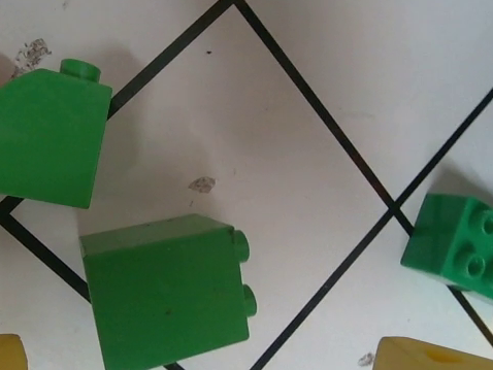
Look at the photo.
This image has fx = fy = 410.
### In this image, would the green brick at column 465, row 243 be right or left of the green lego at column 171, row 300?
Right

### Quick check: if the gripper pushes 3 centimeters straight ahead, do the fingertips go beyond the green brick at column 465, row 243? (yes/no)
No

